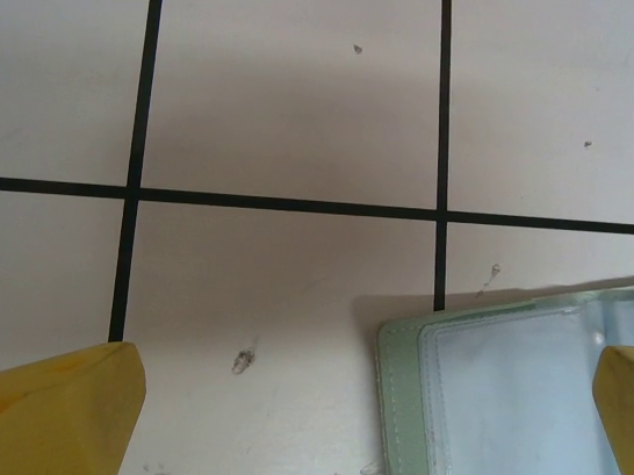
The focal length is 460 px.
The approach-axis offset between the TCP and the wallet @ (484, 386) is 4.1 centimeters.
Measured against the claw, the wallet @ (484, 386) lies right.
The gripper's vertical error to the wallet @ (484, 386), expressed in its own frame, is 5.2 centimeters down.
